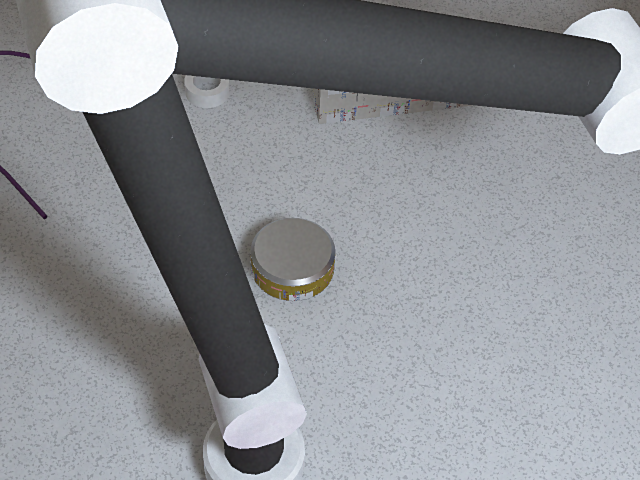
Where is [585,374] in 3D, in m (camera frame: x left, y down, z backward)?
(-0.256, 0.130, -1.066)

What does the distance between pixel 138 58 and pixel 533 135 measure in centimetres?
79.8

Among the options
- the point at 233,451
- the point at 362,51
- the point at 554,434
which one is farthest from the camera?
the point at 554,434

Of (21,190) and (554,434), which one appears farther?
(21,190)

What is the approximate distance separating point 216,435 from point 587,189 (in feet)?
1.653

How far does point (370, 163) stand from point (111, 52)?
0.718 metres

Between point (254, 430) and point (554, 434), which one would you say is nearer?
point (254, 430)

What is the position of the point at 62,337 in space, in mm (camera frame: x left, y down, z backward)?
(250, 94, -1072)

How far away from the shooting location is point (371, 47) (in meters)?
0.613

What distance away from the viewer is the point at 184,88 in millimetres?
1283

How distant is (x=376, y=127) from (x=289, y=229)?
0.204 m

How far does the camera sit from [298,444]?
972 millimetres

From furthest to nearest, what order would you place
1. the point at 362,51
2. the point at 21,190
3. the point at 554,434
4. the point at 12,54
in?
1. the point at 12,54
2. the point at 21,190
3. the point at 554,434
4. the point at 362,51

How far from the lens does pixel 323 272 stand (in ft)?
3.573

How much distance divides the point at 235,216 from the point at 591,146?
1.350ft

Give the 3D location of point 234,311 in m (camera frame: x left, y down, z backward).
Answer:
(0.058, 0.048, -0.750)

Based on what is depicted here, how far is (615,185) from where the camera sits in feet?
3.982

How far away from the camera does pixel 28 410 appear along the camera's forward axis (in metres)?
1.023

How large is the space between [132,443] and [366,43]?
53.0cm

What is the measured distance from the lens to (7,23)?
1.340 m

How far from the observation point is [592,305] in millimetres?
1115

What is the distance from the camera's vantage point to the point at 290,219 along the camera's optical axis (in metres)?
1.125

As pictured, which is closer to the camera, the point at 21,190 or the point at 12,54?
the point at 21,190
